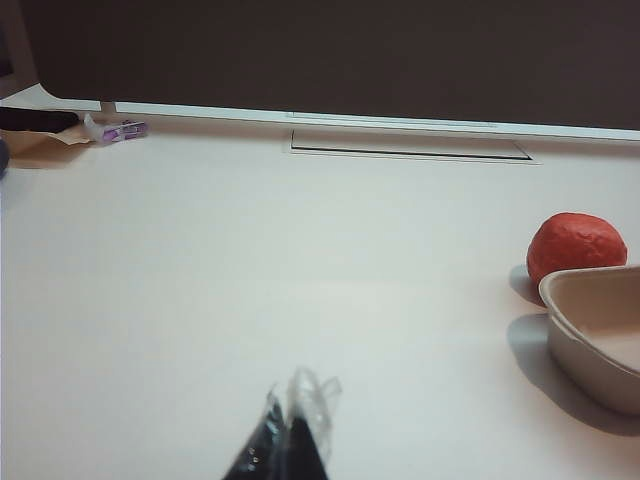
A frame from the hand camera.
Given the spot at pixel (x=305, y=67) and the orange at (x=577, y=248), the farther one from the lens is the spot at pixel (x=305, y=67).
In this image, the spot at pixel (x=215, y=205) is behind the spot at pixel (x=47, y=373) by roughly 219 mm.
In this image, the depth of the spot at pixel (x=14, y=239) is roughly 424 mm.
For the spot at pixel (x=321, y=85) versus the spot at pixel (x=494, y=453), closer to the camera is the spot at pixel (x=494, y=453).
Relative to the camera, the spot at pixel (x=506, y=328) sits at a depth of 358 mm.
